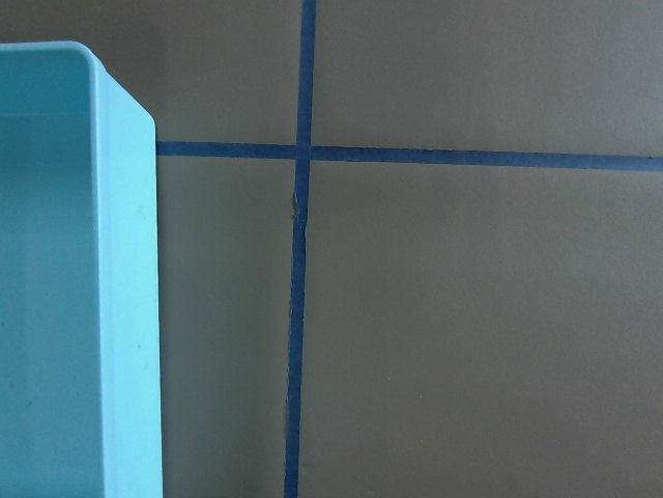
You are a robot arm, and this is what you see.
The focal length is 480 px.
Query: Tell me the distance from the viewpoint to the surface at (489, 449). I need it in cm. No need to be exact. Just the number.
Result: 35
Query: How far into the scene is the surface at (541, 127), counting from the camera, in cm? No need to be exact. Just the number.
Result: 34
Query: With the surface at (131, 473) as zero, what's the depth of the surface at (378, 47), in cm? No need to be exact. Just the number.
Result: 6
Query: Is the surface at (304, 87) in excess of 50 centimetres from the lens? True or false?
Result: false
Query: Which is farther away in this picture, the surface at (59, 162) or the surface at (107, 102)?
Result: surface at (59, 162)
